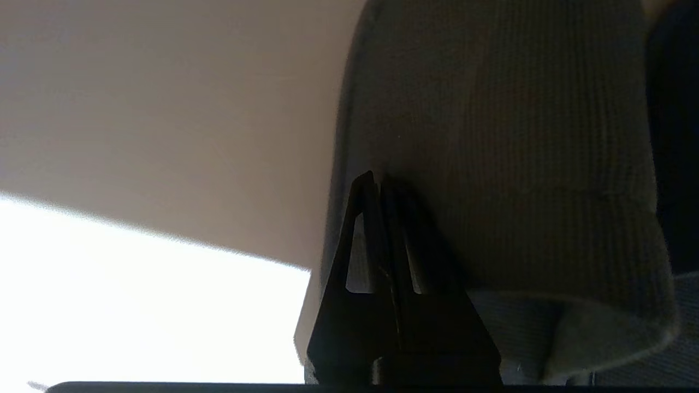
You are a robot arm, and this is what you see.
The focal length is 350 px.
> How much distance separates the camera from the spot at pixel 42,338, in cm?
Estimated at 15.1 cm.
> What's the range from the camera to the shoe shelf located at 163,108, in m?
Roughly 0.153 m.
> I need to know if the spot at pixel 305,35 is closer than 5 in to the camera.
No.
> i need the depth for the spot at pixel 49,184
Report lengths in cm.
It's about 15.4 cm away.
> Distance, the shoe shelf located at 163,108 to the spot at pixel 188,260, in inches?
I'd say 2.6 in.
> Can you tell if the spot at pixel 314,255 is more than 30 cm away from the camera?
No.
